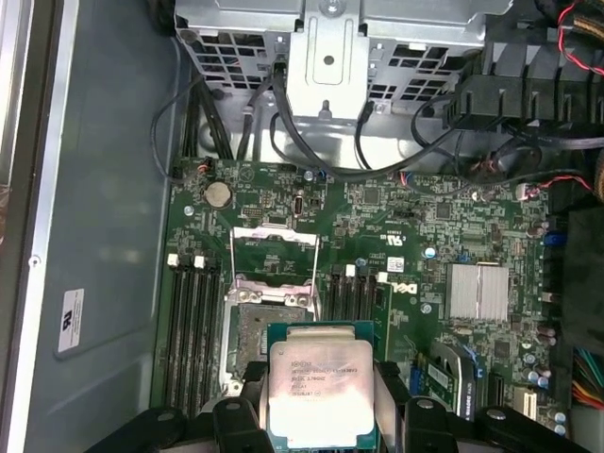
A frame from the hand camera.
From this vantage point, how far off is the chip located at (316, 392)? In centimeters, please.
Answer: 14.8 centimeters
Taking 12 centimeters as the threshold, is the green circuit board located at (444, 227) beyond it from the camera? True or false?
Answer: true
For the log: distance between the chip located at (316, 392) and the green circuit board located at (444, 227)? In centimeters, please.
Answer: 19.7 centimeters
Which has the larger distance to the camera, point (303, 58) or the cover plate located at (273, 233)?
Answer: the cover plate located at (273, 233)
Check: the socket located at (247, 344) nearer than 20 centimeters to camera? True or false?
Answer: false
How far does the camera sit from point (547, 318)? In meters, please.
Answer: 0.290 meters
